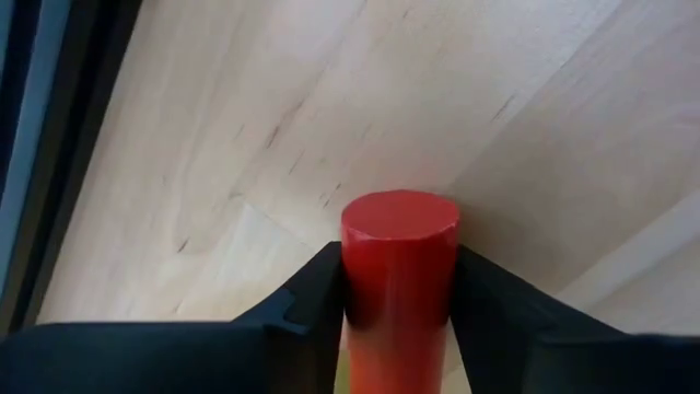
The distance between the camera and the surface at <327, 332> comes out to 7.4 centimetres.
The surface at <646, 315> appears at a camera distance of 8.8 centimetres.
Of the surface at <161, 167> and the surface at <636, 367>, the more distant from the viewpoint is the surface at <161, 167>.
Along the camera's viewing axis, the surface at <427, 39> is 7.2 centimetres out.
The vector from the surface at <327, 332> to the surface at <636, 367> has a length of 5.1 centimetres.
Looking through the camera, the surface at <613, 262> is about 8.4 centimetres away.
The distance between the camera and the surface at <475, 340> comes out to 8.1 centimetres.
